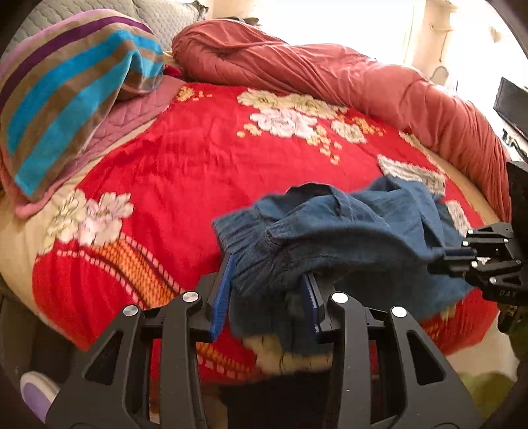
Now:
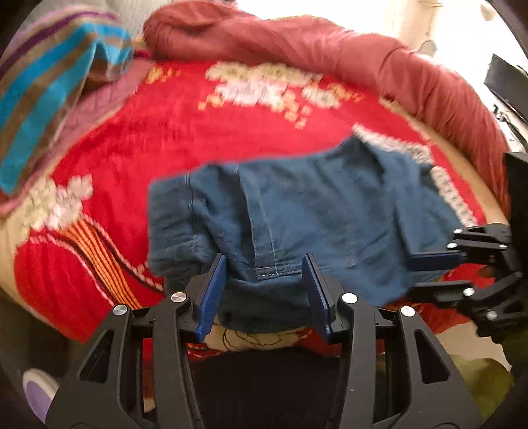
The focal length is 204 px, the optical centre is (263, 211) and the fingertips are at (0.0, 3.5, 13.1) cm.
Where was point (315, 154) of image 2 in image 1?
[353, 191]
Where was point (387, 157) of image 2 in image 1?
[406, 186]
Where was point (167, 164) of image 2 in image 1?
[213, 193]
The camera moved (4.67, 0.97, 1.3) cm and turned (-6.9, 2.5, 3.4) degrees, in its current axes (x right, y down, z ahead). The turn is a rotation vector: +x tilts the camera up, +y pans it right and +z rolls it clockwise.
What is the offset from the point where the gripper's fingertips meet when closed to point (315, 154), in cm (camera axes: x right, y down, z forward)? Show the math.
Match in image 1: (353, 191)
Lens distortion: too large to triangulate
Depth ~ 26.5 cm
Right of the camera ~ 7.2 cm
Down from the camera ~ -7.7 cm
From the fingertips = (right, down, depth) - fingertips = (7.2, -7.7, 26.5) - (0.0, 3.5, 13.1) = (7.2, -11.2, 13.4) cm
Is that point where the fingertips would close? no
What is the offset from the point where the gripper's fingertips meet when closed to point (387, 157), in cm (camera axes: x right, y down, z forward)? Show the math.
Match in image 1: (406, 186)
Lens distortion: too large to triangulate
Depth ~ 26.6 cm
Right of the camera ~ 19.3 cm
Down from the camera ~ -8.4 cm
From the fingertips = (right, down, depth) - fingertips = (19.3, -8.4, 26.6) - (0.0, 3.5, 13.1) = (19.3, -11.9, 13.5) cm
Is that point where the fingertips would close? no
